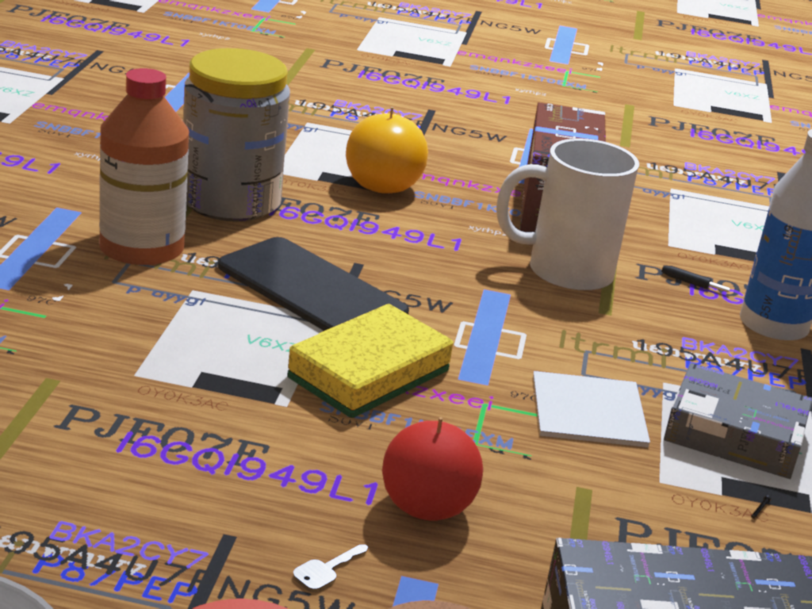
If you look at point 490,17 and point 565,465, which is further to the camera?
point 490,17

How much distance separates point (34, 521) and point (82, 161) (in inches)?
19.89

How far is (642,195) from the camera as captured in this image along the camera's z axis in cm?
131.7

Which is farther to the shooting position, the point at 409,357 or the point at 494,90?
the point at 494,90

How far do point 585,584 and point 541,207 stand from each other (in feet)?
1.521

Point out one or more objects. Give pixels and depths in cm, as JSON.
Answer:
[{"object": "jar", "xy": [235, 133], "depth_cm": 112.3}, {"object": "sponge", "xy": [369, 360], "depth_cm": 95.3}]

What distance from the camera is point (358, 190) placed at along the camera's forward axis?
125.2 centimetres

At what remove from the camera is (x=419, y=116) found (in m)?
1.425

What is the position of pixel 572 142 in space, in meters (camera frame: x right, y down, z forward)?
(0.137, -0.134, 1.141)

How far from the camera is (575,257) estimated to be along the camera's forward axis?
1.122 m

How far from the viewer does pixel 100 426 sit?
896 mm

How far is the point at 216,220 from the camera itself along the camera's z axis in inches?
45.95

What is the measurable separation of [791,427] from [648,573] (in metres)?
0.241

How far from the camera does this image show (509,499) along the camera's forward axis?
878 mm

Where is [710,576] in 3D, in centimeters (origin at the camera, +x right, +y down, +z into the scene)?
(16.5, 14.7, 75.1)

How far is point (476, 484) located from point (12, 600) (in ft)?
0.903

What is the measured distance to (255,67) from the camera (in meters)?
1.139
